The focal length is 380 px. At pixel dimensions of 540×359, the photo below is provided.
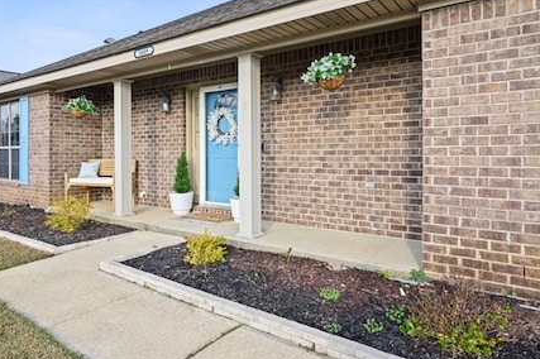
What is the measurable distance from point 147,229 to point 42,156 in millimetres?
3761

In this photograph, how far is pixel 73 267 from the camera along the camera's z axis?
166 inches

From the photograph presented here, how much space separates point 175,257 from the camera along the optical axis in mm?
4321

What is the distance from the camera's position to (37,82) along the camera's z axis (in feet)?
23.5

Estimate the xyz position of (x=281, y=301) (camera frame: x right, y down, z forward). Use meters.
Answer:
(0.09, 1.02, 3.15)

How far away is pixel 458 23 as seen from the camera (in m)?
3.36

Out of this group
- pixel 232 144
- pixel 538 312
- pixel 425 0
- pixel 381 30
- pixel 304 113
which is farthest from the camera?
pixel 232 144

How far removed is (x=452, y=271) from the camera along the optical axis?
343 centimetres

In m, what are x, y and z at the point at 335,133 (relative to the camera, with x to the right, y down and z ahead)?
(0.92, -0.65, 5.33)

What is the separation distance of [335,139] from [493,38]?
2406mm

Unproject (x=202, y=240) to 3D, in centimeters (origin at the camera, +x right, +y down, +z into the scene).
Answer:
(-75, 68, 413)

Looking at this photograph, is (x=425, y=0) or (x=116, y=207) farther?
(x=116, y=207)

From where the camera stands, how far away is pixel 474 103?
10.8 feet

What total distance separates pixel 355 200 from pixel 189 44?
3.03 metres

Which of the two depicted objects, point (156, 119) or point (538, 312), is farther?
point (156, 119)

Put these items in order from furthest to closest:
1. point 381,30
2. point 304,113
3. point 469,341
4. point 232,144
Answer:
point 232,144 > point 304,113 > point 381,30 > point 469,341

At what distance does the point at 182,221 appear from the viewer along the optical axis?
19.5 feet

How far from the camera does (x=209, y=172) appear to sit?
6993mm

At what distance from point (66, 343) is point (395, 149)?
4089 mm

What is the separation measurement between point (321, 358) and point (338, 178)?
3.17 m

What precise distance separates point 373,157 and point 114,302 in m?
3.54

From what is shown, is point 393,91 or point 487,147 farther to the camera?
point 393,91

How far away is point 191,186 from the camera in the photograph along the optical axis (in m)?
6.87
